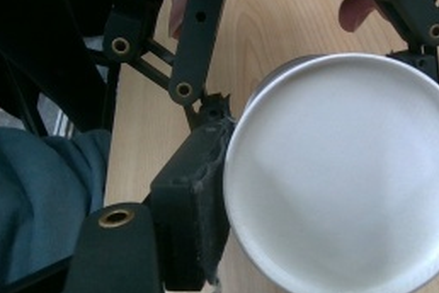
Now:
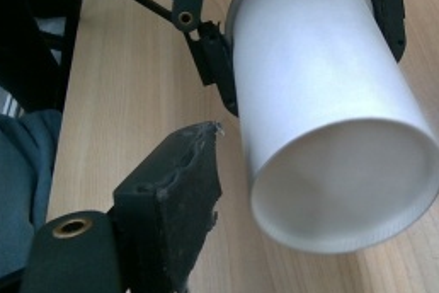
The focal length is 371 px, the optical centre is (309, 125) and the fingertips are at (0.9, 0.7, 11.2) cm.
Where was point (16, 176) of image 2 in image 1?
[72, 198]
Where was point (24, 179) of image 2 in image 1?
[79, 201]
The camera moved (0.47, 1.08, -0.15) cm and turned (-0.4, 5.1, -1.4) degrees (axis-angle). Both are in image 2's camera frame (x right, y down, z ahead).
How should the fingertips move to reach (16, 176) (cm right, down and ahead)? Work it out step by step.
In image 1: (72, 198)
Lens distortion: small
Corrected for the turn = (72, 198) rotated by (0.4, -5.1, 1.4) degrees = (21, 193)
Parallax in y = 193 − 176 = 17 px
Pixels from centre = 193 − 125 = 68 px
Depth = (focal length × move down − pixels from centre × move ahead) / parallax = (371 × 1.08 − 68 × (-0.15)) / 17 = (400.68 − (-10.2)) / 17 = 410.88 / 17 = 24.2 cm
Right of the camera ≈ -19.3 cm
Down from the camera ≈ 3.3 cm
From the fingertips = (right, down, depth) − fingertips = (-19.3, 3.3, 24.2) − (0.9, 0.7, 11.2) = (-20.2, 2.6, 13.0) cm
Between the fingers? no
